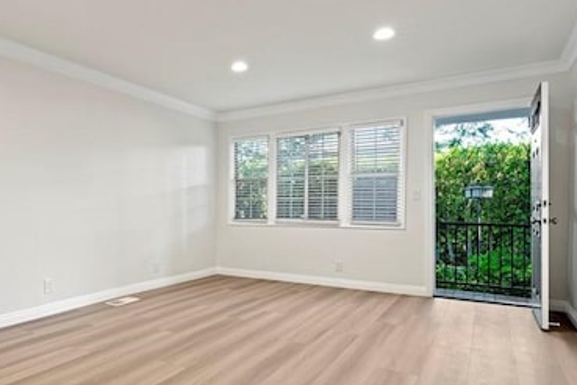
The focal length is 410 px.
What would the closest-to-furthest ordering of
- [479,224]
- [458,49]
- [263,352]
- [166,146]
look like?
[263,352], [458,49], [166,146], [479,224]

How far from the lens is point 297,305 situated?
443cm

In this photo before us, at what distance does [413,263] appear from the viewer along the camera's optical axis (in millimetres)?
5204

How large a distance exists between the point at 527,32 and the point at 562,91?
46.8 inches

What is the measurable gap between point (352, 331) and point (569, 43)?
3.23m

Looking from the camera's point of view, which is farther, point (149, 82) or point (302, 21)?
point (149, 82)

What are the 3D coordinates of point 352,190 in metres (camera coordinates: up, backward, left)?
(0.02, -5.63, -0.76)

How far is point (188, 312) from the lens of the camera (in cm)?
394

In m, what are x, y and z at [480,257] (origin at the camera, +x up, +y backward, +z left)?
(-0.94, -6.44, -2.61)

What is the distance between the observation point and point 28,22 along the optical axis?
2.94m

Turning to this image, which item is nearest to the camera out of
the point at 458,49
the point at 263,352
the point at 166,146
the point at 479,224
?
the point at 263,352

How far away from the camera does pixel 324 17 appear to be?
10.9 ft

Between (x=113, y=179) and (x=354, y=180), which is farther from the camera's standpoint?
(x=354, y=180)

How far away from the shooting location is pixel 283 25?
3.42m

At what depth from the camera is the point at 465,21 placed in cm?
360

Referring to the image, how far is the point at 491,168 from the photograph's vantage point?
6891mm

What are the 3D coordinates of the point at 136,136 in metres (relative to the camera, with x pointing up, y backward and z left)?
(0.69, -4.77, 1.91)

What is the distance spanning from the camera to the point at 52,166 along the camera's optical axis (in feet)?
11.9

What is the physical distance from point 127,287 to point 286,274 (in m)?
2.30

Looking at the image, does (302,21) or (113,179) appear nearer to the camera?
(302,21)

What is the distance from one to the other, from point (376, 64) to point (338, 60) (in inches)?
17.6

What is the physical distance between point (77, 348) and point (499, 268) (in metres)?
5.75

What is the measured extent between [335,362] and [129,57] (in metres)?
3.29
